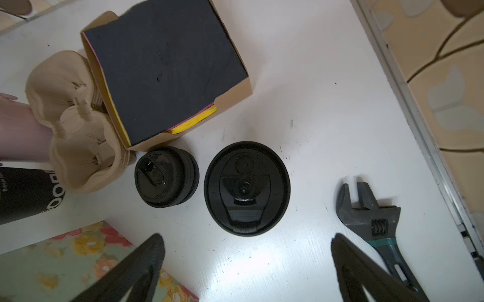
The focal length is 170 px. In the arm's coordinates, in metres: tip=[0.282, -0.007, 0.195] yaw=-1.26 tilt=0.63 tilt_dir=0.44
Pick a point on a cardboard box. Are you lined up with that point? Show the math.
Cardboard box: pixel (241, 90)
Spot straight below the gripper: (252, 218)
Gap right in the picture ≈ -0.022 m
Gap up in the picture ≈ 0.159 m
Picture right, in the arm's axes = (cos(yaw), sin(yaw)) = (cos(-1.26), sin(-1.26)) = (0.306, -0.952)
Picture up, in the arm's axes = (-sin(yaw), cos(yaw)) = (0.952, 0.306)
Move = gap right × picture right + gap up × picture up = -0.022 × (0.306, -0.952) + 0.159 × (0.952, 0.306) = (0.145, 0.070) m
New position = tip + move = (0.282, -0.007) + (0.145, 0.070) = (0.427, 0.063) m
Distance to move = √(0.145² + 0.070²) = 0.161 m
Lined up (within 0.02 m)? 0.161 ≥ 0.02, so no
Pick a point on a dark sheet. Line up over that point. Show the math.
Dark sheet: pixel (170, 62)
Spot straight below the gripper: (252, 218)
Gap right in the picture ≈ -0.132 m
Gap up in the picture ≈ 0.199 m
Picture right, in the arm's axes = (cos(yaw), sin(yaw)) = (cos(-1.26), sin(-1.26)) = (0.306, -0.952)
Picture up, in the arm's axes = (-sin(yaw), cos(yaw)) = (0.952, 0.306)
Move = gap right × picture right + gap up × picture up = -0.132 × (0.306, -0.952) + 0.199 × (0.952, 0.306) = (0.149, 0.187) m
New position = tip + move = (0.282, -0.007) + (0.149, 0.187) = (0.431, 0.180) m
Distance to move = √(0.149² + 0.187²) = 0.239 m
Lined up already (within 0.02 m)? 0.239 ≥ 0.02, so no
